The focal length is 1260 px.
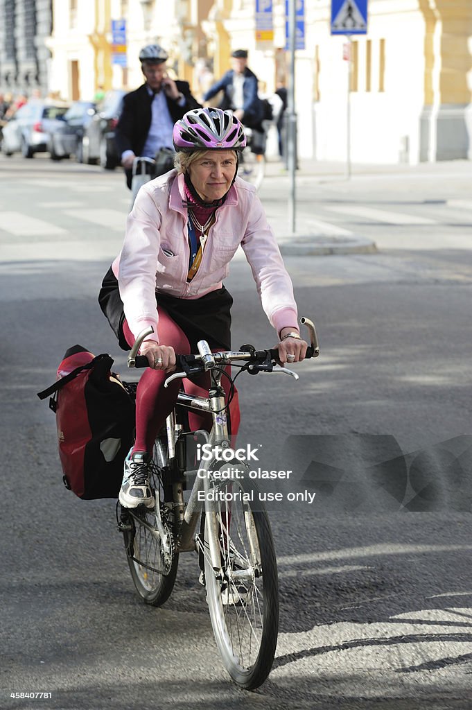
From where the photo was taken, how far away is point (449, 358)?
8.35 m

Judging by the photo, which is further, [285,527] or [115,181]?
[115,181]

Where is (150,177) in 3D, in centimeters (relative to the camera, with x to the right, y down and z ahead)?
(-73, -151, 1077)

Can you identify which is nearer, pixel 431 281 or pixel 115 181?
pixel 431 281

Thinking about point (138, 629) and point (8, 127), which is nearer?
point (138, 629)

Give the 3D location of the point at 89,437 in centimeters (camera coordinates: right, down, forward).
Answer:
(-51, 28, 435)

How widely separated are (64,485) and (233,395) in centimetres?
204

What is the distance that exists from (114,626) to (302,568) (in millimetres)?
833

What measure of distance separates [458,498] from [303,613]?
4.79 feet

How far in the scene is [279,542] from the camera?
5000mm

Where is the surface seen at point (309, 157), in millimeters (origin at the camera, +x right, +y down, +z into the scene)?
(2004, -5380, 34500)

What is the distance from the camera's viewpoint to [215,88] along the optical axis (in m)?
18.0

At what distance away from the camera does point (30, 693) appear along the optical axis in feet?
12.0

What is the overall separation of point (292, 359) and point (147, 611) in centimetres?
111

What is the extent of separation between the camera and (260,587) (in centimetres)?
359

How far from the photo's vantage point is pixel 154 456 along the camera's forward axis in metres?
4.32

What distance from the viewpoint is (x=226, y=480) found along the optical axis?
369 centimetres

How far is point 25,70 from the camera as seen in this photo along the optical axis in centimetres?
7281

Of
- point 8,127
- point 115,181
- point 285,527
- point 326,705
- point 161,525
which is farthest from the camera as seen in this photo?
point 8,127

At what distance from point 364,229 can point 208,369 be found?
40.1ft

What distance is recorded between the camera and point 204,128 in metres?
4.04

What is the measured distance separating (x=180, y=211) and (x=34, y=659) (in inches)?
58.9

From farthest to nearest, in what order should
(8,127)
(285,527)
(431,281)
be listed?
(8,127) → (431,281) → (285,527)
